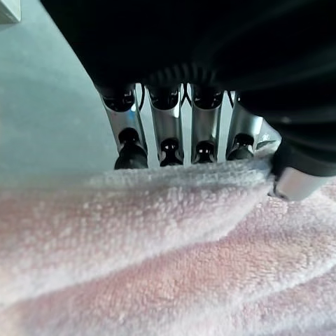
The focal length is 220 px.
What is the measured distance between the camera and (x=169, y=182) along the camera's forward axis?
0.330 ft

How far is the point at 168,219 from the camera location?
0.334 feet

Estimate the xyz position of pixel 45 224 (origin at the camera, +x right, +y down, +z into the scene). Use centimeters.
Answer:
(-5.2, 2.4, 9.8)

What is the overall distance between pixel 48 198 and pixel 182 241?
6.5cm

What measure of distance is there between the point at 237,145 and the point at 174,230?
2.55 inches

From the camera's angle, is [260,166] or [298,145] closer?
[298,145]

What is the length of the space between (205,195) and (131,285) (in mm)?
68

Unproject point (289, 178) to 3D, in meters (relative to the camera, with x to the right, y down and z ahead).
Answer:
(0.054, 0.005, 0.092)

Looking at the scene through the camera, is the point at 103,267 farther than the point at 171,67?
Yes

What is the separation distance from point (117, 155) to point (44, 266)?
4.77 inches

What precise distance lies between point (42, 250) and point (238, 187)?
3.58 inches

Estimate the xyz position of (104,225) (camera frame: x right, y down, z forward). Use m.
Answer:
(-0.029, 0.027, 0.103)

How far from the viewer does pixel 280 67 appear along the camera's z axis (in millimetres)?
46

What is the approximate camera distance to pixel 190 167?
0.10 metres

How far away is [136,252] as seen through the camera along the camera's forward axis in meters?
0.11

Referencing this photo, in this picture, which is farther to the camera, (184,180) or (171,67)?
(184,180)

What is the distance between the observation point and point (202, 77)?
0.06 meters

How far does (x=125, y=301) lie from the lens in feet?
0.40

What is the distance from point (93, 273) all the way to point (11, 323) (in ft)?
0.19

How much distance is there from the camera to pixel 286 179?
0.308 feet

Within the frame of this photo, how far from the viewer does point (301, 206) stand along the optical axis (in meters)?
0.11
